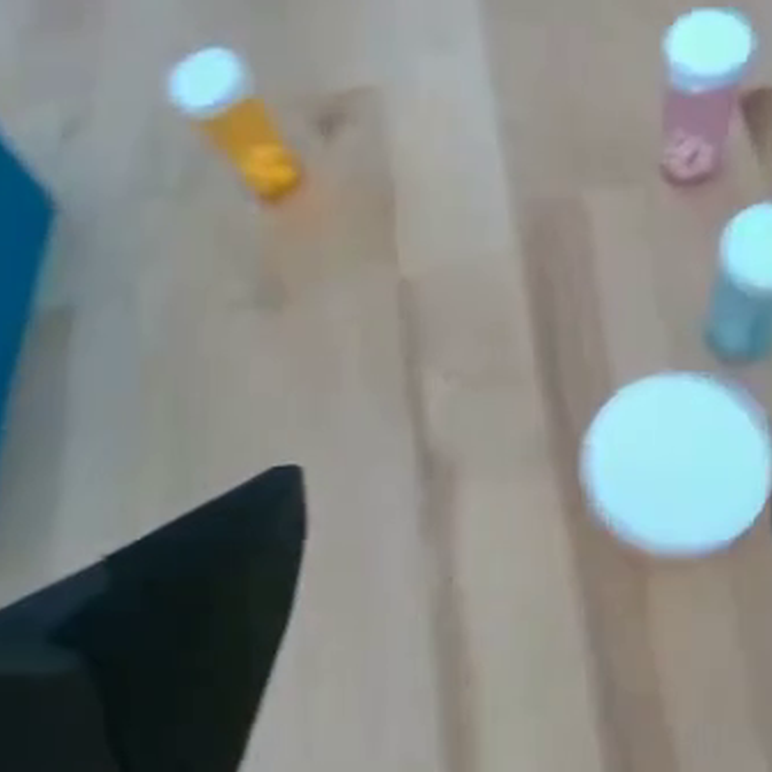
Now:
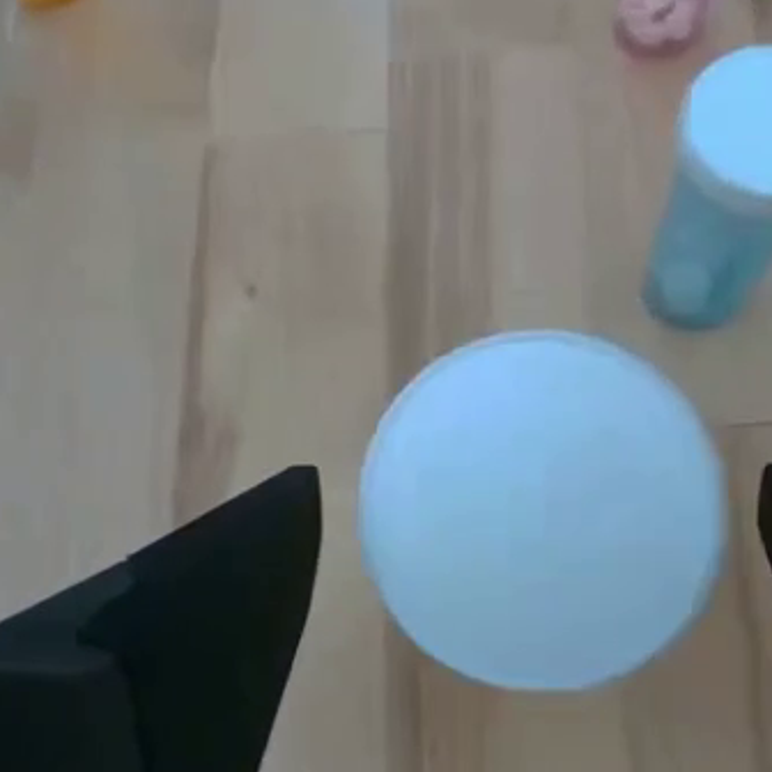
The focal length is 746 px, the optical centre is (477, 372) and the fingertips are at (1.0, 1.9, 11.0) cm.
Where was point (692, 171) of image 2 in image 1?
[728, 274]
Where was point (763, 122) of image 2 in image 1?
[766, 249]
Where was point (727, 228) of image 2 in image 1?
[752, 303]
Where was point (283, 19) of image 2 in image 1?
[436, 186]
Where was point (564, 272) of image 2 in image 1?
[651, 333]
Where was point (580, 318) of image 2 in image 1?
[667, 360]
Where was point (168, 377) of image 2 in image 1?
[405, 436]
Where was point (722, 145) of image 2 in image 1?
[744, 262]
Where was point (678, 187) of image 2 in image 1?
[719, 280]
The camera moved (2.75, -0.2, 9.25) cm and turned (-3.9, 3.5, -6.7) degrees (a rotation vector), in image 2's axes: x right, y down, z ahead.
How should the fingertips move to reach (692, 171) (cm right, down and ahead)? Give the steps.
In image 1: (728, 274)
Lens distortion: small
Without the rotation = (728, 274) rotated by (3.9, -3.5, 6.7) degrees = (693, 251)
Disparity in y = 251 − 171 = 80 px
Pixels from centre = 251 − 372 = -121 px
Depth = (focal length × move down − pixels from centre × move ahead) ÷ disparity = (746 × (-0.2) − (-121) × 9.25) ÷ 80 = (-149.2 − (-1119.25)) ÷ 80 = 970.05 ÷ 80 = 12.1 cm
Right of the camera = (x − centre x) × depth ÷ focal length = (692 − 477) × 12.1 ÷ 746 = 3.5 cm
Down from the camera = (y − centre y) × depth ÷ focal length = (171 − 372) × 12.1 ÷ 746 = -3.3 cm
Offset = (right, down, depth) − fingertips = (3.5, -3.3, 12.1) − (1.0, 1.9, 11.0) = (2.5, -5.2, 1.1) cm
Between the fingers? no
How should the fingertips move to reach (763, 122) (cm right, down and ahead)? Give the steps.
In image 1: (766, 249)
Lens distortion: small
Without the rotation = (766, 249) rotated by (3.9, -3.5, 6.7) degrees = (733, 231)
Disparity in y = 231 − 122 = 109 px
Pixels from centre = 231 − 372 = -141 px
Depth = (focal length × move down − pixels from centre × move ahead) ÷ disparity = (746 × (-0.2) − (-141) × 9.25) ÷ 109 = (-149.2 − (-1304.25)) ÷ 109 = 1155.05 ÷ 109 = 10.6 cm
Right of the camera = (x − centre x) × depth ÷ focal length = (763 − 477) × 10.6 ÷ 746 = 4.1 cm
Down from the camera = (y − centre y) × depth ÷ focal length = (122 − 372) × 10.6 ÷ 746 = -3.6 cm
Offset = (right, down, depth) − fingertips = (4.1, -3.6, 10.6) − (1.0, 1.9, 11.0) = (3.1, -5.5, -0.4) cm
Between the fingers? no
